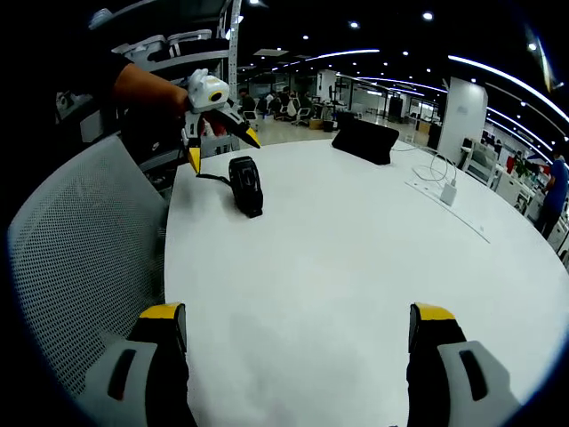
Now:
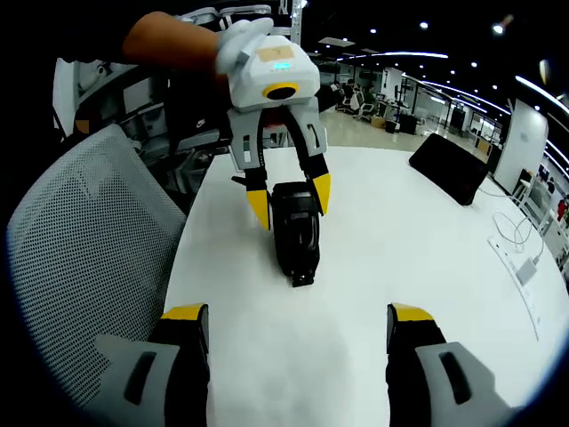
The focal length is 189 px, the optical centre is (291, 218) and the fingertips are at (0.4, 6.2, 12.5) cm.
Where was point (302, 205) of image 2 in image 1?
[247, 164]
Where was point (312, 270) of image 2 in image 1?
[260, 205]
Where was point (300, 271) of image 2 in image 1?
[253, 206]
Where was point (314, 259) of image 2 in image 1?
[259, 197]
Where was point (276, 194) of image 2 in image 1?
[231, 163]
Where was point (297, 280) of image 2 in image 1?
[251, 213]
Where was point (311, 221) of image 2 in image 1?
[253, 173]
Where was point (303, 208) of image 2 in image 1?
[248, 165]
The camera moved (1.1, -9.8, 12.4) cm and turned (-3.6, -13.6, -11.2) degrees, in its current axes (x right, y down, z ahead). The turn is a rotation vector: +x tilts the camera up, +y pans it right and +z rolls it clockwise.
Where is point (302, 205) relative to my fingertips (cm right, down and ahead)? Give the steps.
Match in image 1: (247, 164)
Lens distortion: small
Without the rotation = (247, 164) rotated by (3.6, 13.6, 11.2) degrees = (304, 149)
Disparity in y = 149 - 205 = -56 px
Pixels from centre = 149 - 218 = -69 px
Depth = (focal length * move down - pixels from centre * move ahead) / disparity = (189 * (-9.8) - (-69) * 12.4) / (-56) = (-1852.2 - (-855.6)) / (-56) = -996.6 / (-56) = 17.8 cm
Right of the camera = (x - centre x) * depth / focal length = (302 - 291) * 17.8 / 189 = 1.0 cm
Down from the camera = (y - centre y) * depth / focal length = (205 - 218) * 17.8 / 189 = -1.2 cm
Offset = (right, down, depth) - fingertips = (1.0, -1.2, 17.8) - (0.4, 6.2, 12.5) = (0.6, -7.4, 5.3) cm
Would closing now pinch that exact spot? no
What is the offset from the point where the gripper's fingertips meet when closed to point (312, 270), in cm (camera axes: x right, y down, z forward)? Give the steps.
Match in image 1: (260, 205)
Lens distortion: small
Without the rotation = (260, 205) rotated by (3.6, 13.6, 11.2) degrees = (309, 192)
Disparity in y = 192 - 270 = -78 px
Pixels from centre = 192 - 218 = -26 px
Depth = (focal length * move down - pixels from centre * move ahead) / disparity = (189 * (-9.8) - (-26) * 12.4) / (-78) = (-1852.2 - (-322.4)) / (-78) = -1529.8 / (-78) = 19.6 cm
Right of the camera: about 2.2 cm
Down from the camera: about 5.6 cm
Offset = (right, down, depth) - fingertips = (2.2, 5.6, 19.6) - (0.4, 6.2, 12.5) = (1.8, -0.6, 7.1) cm
Would closing now pinch that exact spot? no
